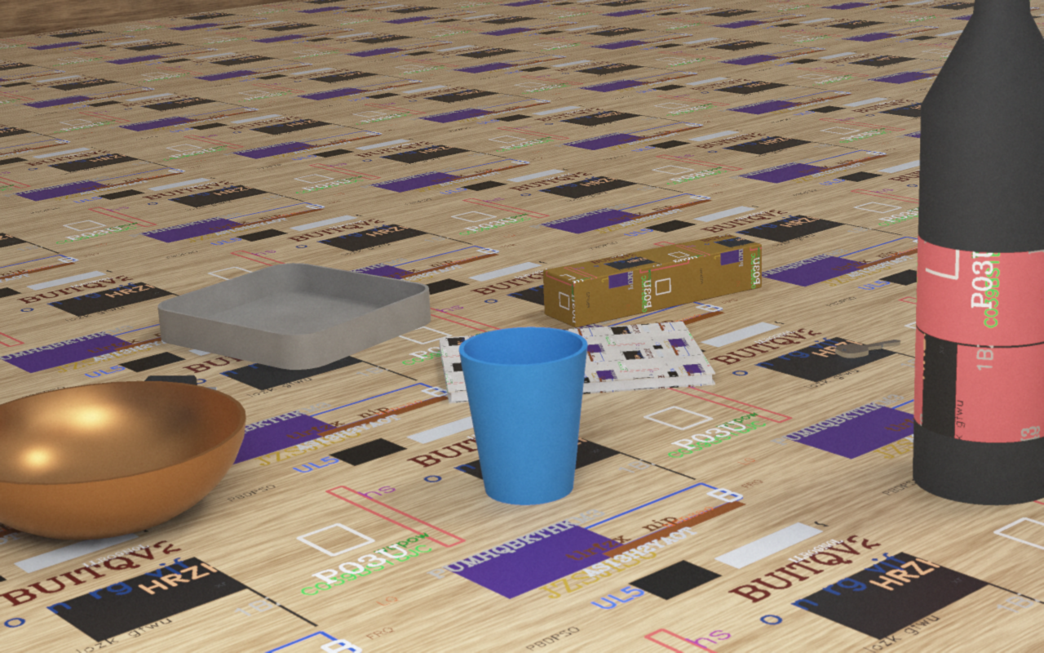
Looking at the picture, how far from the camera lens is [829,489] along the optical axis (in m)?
1.11

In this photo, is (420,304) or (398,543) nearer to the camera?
(398,543)

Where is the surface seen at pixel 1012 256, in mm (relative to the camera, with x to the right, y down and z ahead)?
(280, -40, 1033)

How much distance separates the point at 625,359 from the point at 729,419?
13.1 centimetres

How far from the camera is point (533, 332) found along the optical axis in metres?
1.14

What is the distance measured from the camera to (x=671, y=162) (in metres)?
2.06

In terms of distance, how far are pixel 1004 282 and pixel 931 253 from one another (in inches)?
1.84

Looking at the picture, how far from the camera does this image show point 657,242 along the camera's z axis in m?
1.71

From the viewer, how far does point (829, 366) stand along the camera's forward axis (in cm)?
133.8

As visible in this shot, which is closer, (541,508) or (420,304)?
(541,508)

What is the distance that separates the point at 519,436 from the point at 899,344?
0.41m

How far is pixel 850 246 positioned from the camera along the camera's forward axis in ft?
5.47

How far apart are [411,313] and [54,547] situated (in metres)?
0.46

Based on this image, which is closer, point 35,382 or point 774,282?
point 35,382

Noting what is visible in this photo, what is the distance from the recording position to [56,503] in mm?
1025

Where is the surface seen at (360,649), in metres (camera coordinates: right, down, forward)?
(-0.083, 0.166, 0.933)

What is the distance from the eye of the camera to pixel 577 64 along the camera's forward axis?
9.146ft

